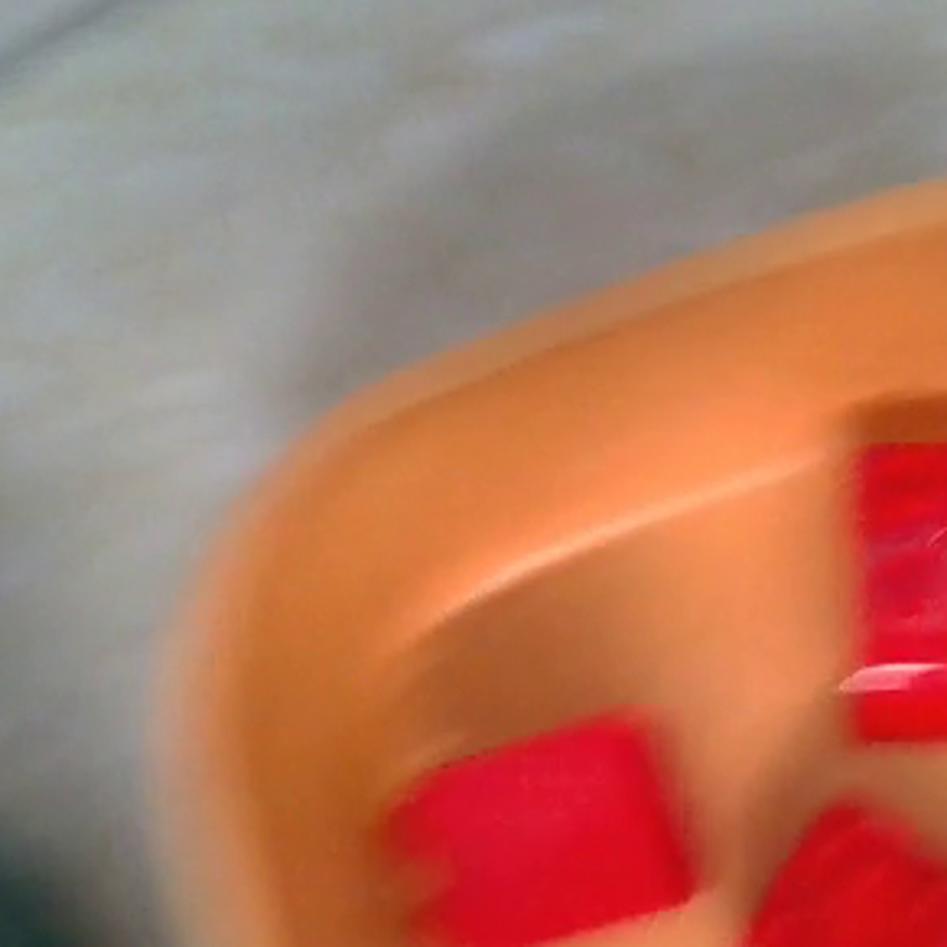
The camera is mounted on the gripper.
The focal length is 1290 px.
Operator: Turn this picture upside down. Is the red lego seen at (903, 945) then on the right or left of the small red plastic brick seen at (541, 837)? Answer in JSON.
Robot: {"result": "left"}
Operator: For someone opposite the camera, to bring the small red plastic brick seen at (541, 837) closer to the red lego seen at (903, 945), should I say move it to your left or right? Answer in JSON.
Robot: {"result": "left"}
